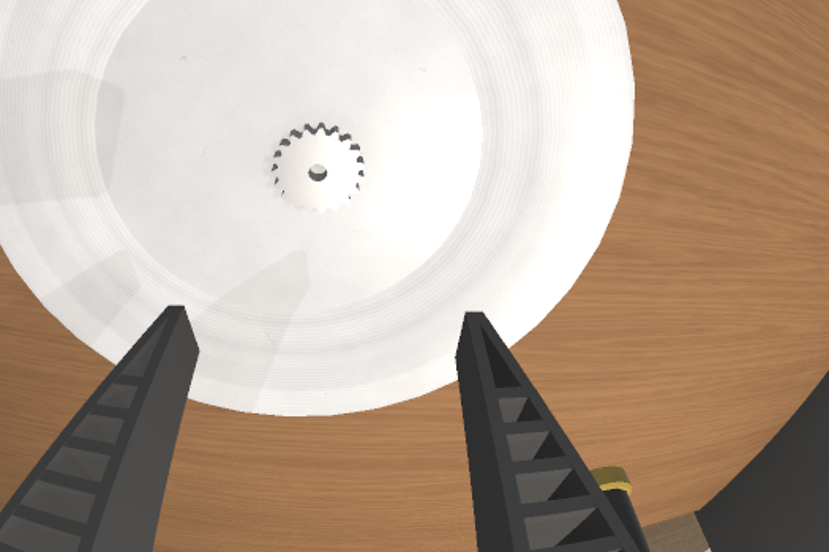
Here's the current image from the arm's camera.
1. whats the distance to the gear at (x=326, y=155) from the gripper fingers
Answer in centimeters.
7.5cm
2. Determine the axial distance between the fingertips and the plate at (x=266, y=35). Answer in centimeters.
8.3cm
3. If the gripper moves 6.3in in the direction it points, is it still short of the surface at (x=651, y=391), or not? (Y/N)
N
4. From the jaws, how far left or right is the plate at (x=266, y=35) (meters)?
0.024m to the left
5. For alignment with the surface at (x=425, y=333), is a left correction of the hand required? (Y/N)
N
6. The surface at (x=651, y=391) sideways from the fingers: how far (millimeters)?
213mm to the right
